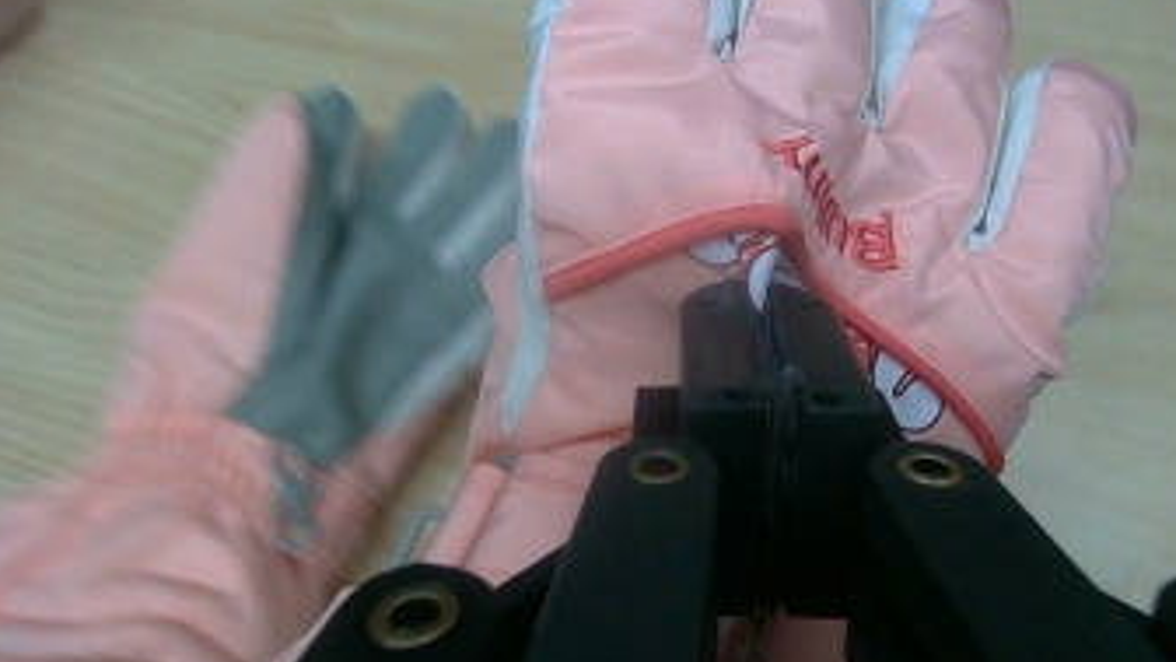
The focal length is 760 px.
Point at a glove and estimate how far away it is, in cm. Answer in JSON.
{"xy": [131, 586], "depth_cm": 17.8}
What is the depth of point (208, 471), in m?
0.191
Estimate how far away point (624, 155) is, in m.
0.121
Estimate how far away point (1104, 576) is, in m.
0.209
